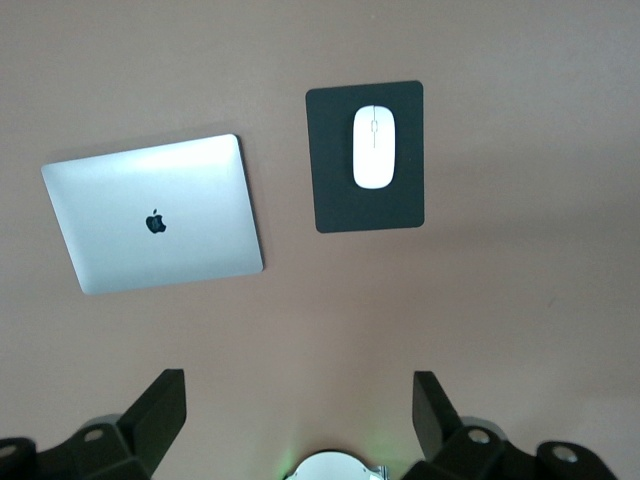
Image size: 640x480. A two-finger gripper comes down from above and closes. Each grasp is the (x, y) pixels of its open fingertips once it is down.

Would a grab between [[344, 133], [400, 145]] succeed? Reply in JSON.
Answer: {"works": true}

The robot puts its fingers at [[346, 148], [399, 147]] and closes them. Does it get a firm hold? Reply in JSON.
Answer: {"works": true}

